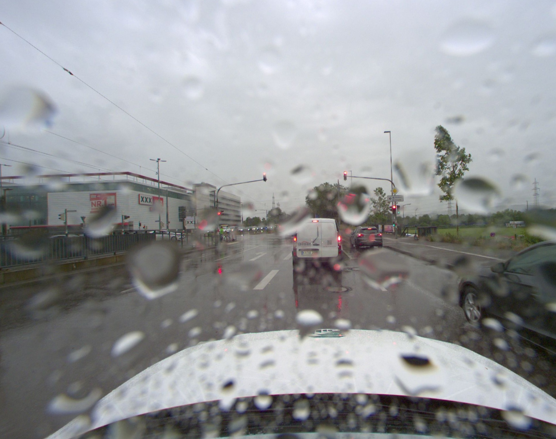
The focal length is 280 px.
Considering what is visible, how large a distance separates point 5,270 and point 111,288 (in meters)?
4.05

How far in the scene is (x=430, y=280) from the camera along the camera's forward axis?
6923mm

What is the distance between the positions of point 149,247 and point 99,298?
3.73 metres

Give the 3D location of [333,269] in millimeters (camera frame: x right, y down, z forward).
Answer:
(1943, 1674, 9273)

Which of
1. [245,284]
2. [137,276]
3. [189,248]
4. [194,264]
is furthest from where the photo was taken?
[194,264]

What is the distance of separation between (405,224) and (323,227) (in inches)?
746

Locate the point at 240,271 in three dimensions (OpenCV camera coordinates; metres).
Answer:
(-1.21, 1.75, 9.73)

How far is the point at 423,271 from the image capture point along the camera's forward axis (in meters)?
8.19

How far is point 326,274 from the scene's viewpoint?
9.13 m

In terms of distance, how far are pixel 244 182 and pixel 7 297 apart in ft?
67.4

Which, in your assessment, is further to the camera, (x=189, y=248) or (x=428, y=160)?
(x=428, y=160)

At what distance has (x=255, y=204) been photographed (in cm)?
5288

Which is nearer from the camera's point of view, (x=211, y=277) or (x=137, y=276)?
(x=211, y=277)

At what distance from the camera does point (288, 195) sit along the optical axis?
9504 millimetres

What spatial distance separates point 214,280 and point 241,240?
22.9 metres

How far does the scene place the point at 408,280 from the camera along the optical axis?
80.9 ft

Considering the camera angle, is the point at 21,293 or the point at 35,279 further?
the point at 35,279

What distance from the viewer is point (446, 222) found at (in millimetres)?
23356

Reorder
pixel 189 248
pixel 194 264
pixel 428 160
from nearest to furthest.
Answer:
1. pixel 189 248
2. pixel 194 264
3. pixel 428 160

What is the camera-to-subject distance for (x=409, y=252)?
13.1 meters

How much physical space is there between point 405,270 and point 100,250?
23.4m

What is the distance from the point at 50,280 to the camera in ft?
29.7

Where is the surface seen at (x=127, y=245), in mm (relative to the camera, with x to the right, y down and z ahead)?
(-6483, 1141, 13390)
